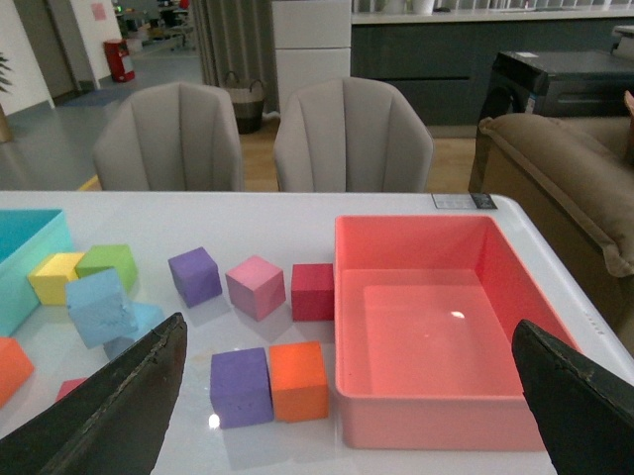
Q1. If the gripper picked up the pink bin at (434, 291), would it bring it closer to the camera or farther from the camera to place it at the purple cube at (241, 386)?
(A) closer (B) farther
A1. A

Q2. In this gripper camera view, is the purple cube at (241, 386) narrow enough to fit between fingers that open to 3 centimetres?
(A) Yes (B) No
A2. B

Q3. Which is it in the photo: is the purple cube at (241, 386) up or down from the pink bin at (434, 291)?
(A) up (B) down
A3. B

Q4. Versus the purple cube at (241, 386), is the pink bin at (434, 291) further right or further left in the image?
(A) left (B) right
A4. B

